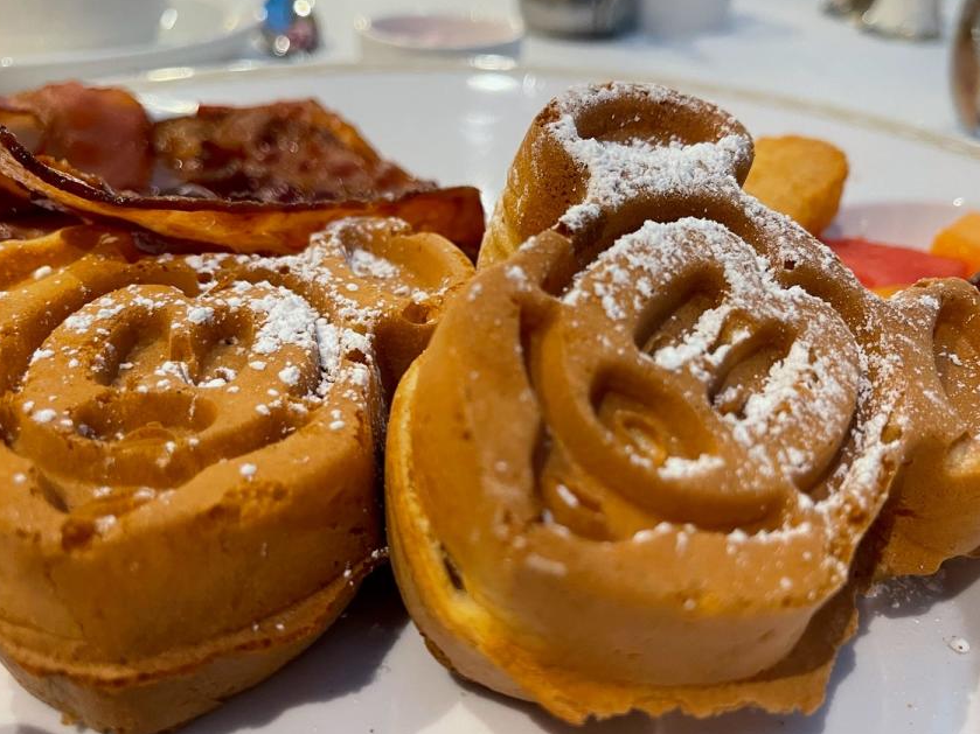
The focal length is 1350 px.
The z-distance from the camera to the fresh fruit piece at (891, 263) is 298 millimetres.
